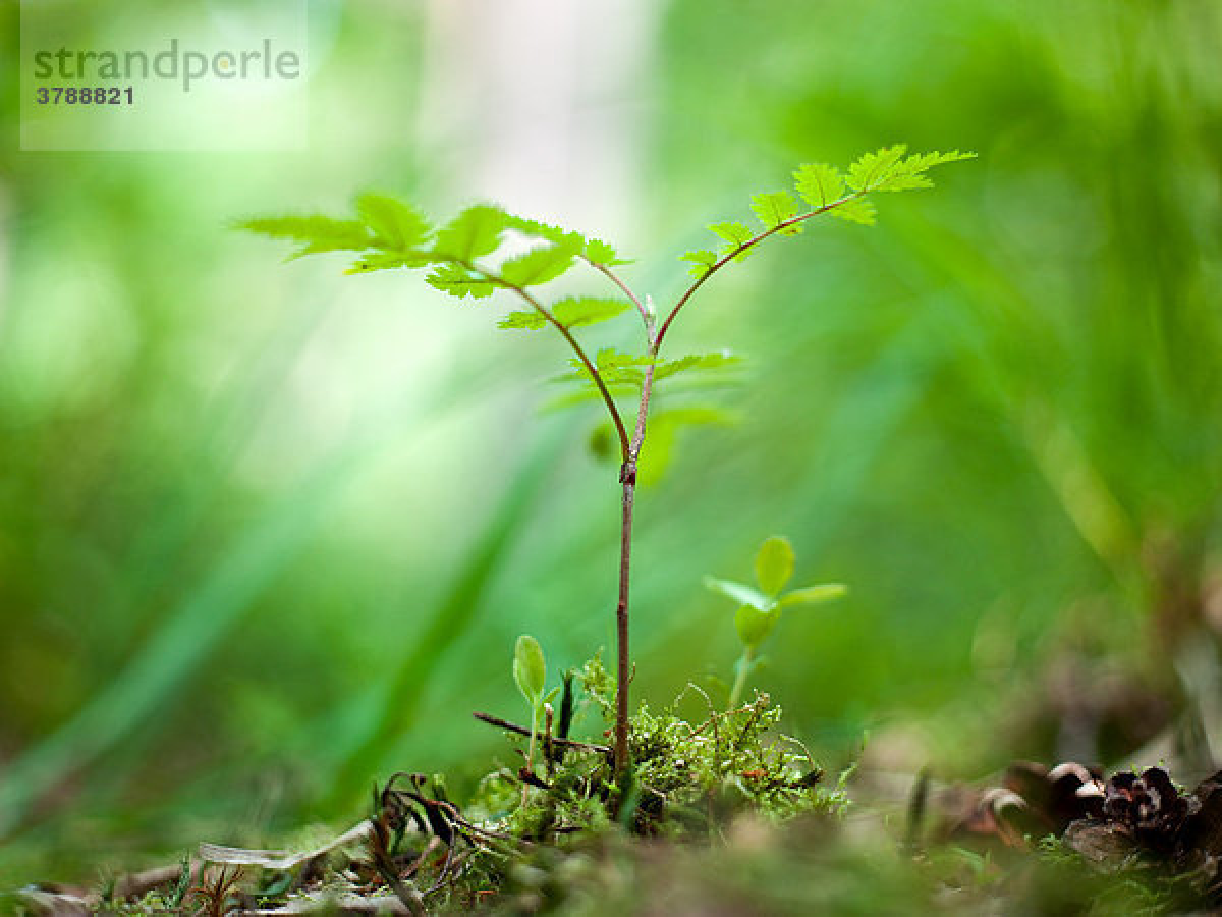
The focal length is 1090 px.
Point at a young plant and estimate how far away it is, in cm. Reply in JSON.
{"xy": [554, 255], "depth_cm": 17.0}
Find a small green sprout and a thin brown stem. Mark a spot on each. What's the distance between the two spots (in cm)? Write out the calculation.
Small green sprout: at (766, 604), depth ≈ 20.8 cm
Thin brown stem: at (738, 253), depth ≈ 19.0 cm
Difference across the image ≈ 6.4 cm
Depth difference = 20.8 − 19.0 = 1.8 cm
Total distance = √(difference across the image² + depth difference²) = √(6.4² + 1.8²) = 6.6 cm
